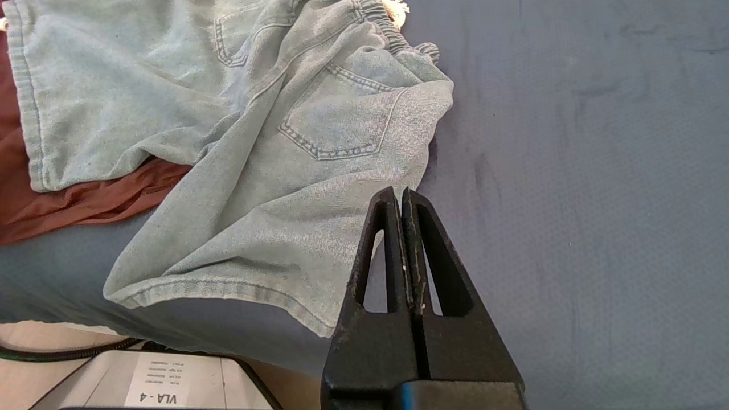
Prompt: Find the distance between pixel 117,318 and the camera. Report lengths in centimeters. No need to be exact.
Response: 44 centimeters

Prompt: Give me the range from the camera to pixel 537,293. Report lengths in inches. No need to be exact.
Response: 15 inches

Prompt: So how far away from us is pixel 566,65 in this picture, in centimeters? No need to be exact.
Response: 51 centimeters

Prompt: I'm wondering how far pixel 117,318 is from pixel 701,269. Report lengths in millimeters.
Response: 674 millimeters

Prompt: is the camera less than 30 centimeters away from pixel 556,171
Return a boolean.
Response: False

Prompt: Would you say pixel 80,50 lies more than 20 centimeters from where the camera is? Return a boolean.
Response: True

